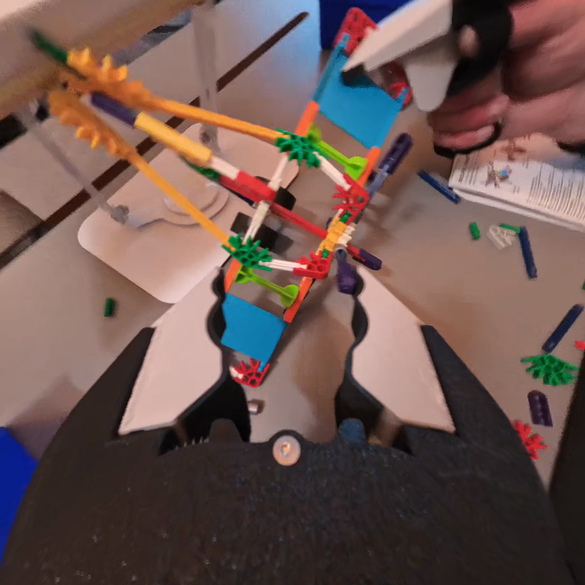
Comparing how far the green connector at pixel (x=549, y=368) and the spot at pixel (x=556, y=509) are from the camera, the farther is the green connector at pixel (x=549, y=368).
Comparing how far the tan table at pixel (x=427, y=300) and the spot at pixel (x=144, y=331) are from the camera, the farther is the tan table at pixel (x=427, y=300).
Comparing how far the spot at pixel (x=208, y=319) and the spot at pixel (x=24, y=92) are from the camera, the farther is the spot at pixel (x=24, y=92).
Comparing how far the spot at pixel (x=69, y=85) and the spot at pixel (x=33, y=400) are from the camera, the farther is the spot at pixel (x=33, y=400).
